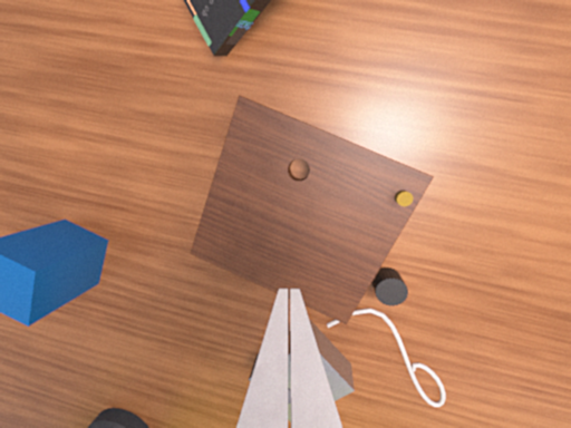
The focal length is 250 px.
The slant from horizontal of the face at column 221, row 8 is 27 degrees.
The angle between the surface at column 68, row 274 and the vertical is 0 degrees.
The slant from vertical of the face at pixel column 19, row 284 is 90 degrees.
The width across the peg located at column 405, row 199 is 1.1 centimeters.
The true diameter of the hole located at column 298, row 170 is 1.8 centimeters.
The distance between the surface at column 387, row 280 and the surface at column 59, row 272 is 29.0 centimeters.
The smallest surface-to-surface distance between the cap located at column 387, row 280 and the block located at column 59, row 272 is 27.5 centimeters.
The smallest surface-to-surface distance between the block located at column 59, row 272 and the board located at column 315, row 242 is 10.3 centimeters.
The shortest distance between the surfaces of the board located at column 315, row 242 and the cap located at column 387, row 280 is 0.4 centimeters.
